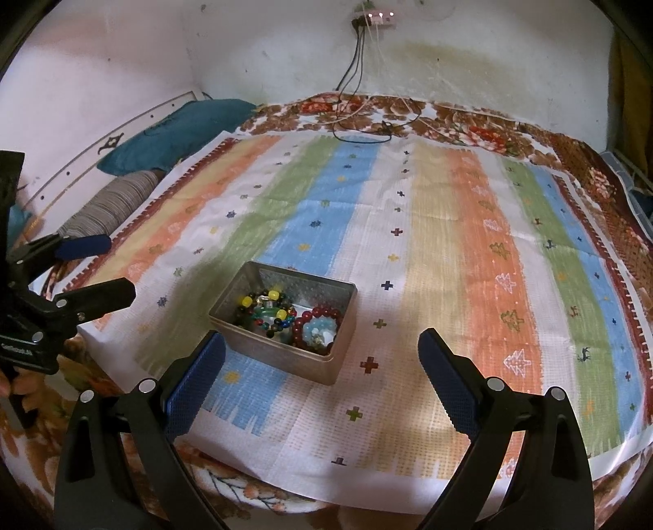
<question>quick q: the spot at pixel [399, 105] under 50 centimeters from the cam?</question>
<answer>No.</answer>
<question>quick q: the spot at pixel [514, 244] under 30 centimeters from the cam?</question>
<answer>No.</answer>
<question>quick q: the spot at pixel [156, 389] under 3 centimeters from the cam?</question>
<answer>No.</answer>
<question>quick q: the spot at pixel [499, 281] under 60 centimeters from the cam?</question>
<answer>Yes.</answer>
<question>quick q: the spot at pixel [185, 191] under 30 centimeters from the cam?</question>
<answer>No.</answer>
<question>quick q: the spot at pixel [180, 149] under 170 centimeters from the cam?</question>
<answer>Yes.</answer>
